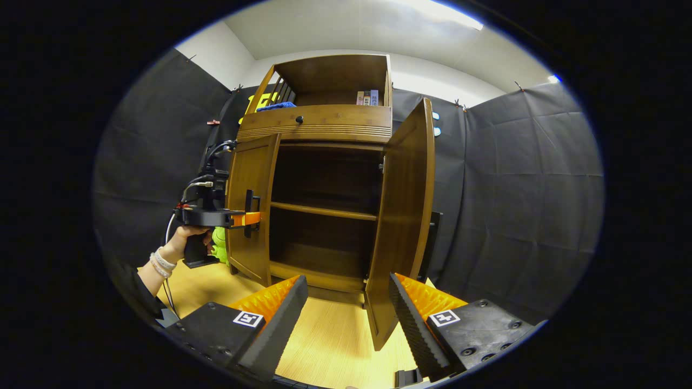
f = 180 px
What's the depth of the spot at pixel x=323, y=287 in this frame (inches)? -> 21.4 inches
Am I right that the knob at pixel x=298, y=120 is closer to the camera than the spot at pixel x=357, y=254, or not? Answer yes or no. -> yes
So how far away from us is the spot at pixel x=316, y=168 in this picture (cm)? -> 80.9 centimeters
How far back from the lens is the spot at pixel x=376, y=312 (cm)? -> 30.4 centimeters
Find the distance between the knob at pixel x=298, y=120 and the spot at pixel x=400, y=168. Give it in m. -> 0.389 meters
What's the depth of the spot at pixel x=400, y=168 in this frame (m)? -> 0.293 meters
